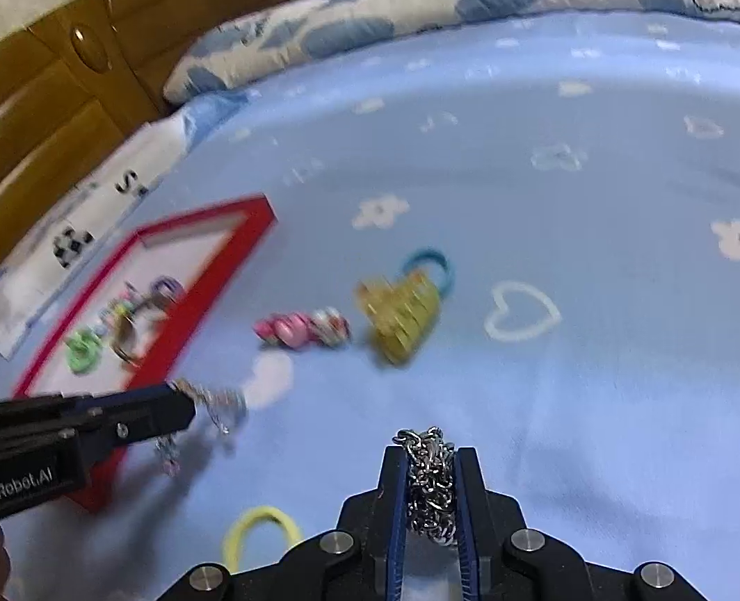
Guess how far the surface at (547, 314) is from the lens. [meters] about 0.191 m
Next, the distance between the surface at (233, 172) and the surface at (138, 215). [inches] about 8.1 in
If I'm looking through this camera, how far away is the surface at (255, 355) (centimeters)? about 24.6 cm
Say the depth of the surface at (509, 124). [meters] about 0.344 m
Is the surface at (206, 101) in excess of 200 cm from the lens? no
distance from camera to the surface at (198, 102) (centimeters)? about 78.7 cm
